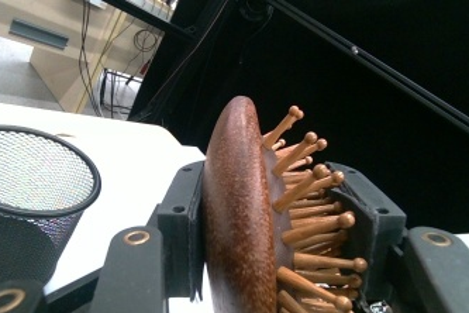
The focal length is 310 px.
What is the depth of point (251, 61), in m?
1.433
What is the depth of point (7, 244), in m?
0.185
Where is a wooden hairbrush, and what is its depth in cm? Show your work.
Location: (292, 264)
Edge pixels: (205, 220), (351, 213)
Apparent size = √((351 - 205)² + (220 - 213)²) = 146 px
Actual size ≈ 4.0 cm
Depth = focal length × actual size / apparent size = 310 × 4.0 / 146 = 8.5 cm
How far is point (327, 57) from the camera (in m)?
1.208
